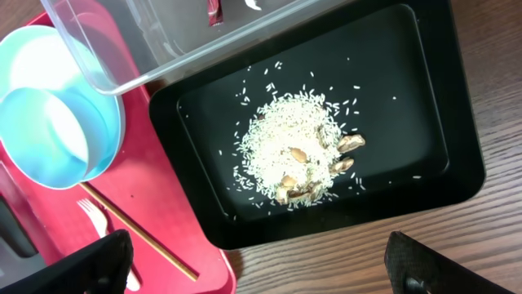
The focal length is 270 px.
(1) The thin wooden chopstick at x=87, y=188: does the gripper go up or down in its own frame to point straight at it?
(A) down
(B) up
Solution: (A) down
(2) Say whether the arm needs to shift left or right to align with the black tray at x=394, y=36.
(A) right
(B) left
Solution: (A) right
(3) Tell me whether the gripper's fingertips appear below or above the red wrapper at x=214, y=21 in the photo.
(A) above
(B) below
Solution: (B) below
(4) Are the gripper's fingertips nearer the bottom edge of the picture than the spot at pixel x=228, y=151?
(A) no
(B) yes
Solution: (B) yes
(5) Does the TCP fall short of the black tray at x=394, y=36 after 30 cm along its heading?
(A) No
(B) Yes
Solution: (A) No
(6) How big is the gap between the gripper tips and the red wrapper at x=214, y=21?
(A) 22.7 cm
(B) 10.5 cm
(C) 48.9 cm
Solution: (A) 22.7 cm
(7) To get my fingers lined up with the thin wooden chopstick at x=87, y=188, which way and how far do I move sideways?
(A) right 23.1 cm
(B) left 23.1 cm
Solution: (B) left 23.1 cm
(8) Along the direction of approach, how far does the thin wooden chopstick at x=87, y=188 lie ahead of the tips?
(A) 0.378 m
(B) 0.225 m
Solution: (B) 0.225 m
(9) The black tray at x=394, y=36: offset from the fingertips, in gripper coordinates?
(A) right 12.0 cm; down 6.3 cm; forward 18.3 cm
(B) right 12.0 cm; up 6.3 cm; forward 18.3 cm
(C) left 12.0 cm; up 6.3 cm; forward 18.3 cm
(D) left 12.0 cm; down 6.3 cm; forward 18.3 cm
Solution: (B) right 12.0 cm; up 6.3 cm; forward 18.3 cm
